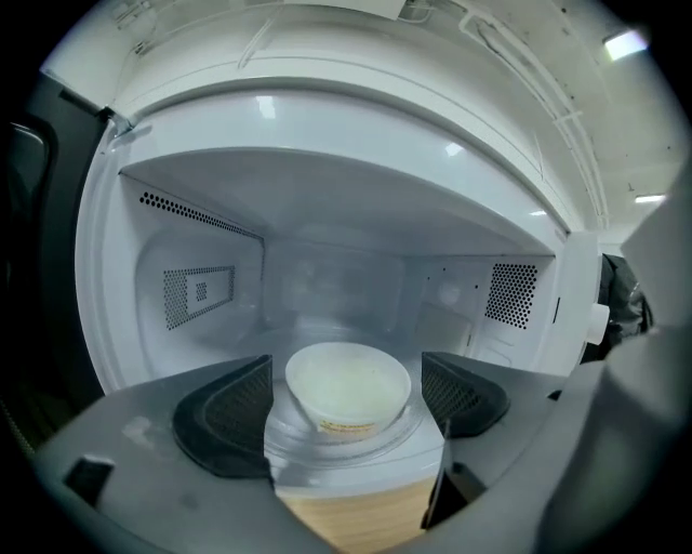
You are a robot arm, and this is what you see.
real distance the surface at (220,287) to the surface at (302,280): 14.0 centimeters
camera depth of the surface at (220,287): 17.3 centimeters
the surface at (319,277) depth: 29.5 centimeters
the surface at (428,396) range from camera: 6.9 centimeters
